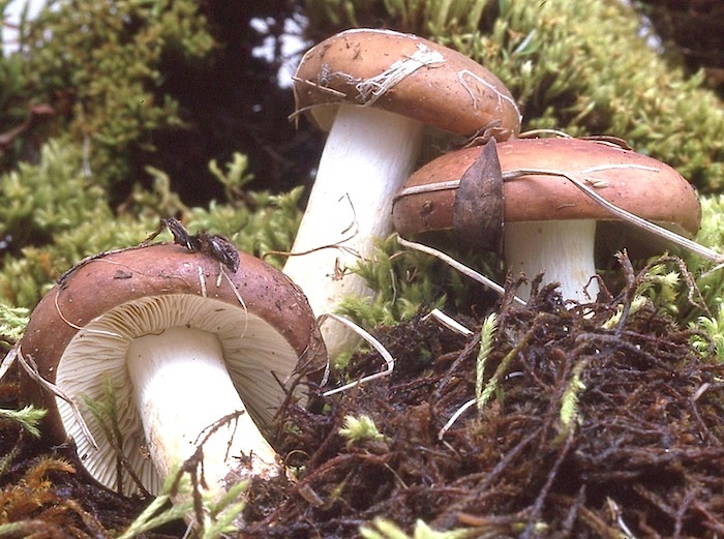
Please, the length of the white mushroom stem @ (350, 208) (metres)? About 0.079 m, I think.
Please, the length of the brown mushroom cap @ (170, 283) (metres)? About 0.071 m, I think.
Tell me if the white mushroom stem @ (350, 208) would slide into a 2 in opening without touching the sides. Yes
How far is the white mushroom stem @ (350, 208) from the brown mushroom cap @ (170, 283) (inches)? Roughly 3.4 in.
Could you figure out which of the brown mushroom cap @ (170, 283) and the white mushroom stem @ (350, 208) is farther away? The white mushroom stem.
